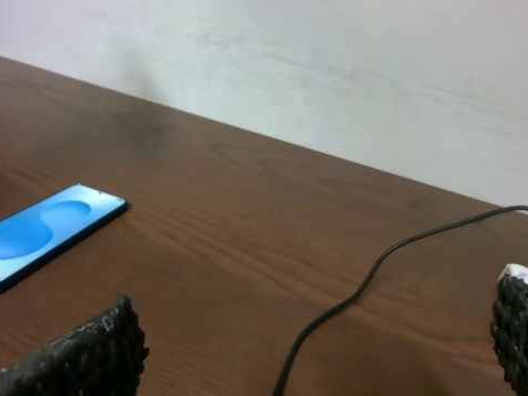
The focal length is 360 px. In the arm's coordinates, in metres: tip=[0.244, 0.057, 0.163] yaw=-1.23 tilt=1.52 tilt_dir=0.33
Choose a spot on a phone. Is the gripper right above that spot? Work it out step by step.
Phone: pixel (3, 252)
Going straight down, the gripper lands: below the picture
Offset right in the picture ≈ -0.241 m
Offset up in the picture ≈ 0.182 m
Picture right, in the arm's axes = (cos(yaw), sin(yaw)) = (cos(-1.23), sin(-1.23)) = (0.334, -0.942)
Picture up, in the arm's axes = (-sin(yaw), cos(yaw)) = (0.942, 0.334)
Move = offset right × picture right + offset up × picture up = -0.241 × (0.334, -0.942) + 0.182 × (0.942, 0.334) = (0.091, 0.288) m
Target = tip + move = (0.244, 0.057) + (0.091, 0.288) = (0.335, 0.345) m
Length of the move = √(0.091² + 0.288²) = 0.302 m
Lined up (within 0.02 m)? 0.302 ≥ 0.02, so no
